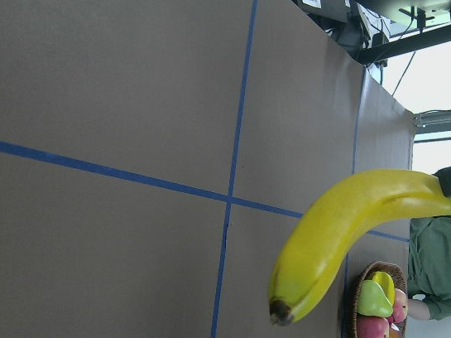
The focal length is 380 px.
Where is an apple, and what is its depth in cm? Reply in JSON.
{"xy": [371, 328], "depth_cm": 83.3}
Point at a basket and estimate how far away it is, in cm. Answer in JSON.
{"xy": [393, 270], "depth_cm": 100.0}
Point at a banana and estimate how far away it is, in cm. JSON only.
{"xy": [369, 198], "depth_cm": 29.1}
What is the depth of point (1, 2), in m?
0.365
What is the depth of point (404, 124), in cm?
117.3
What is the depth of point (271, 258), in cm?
67.3
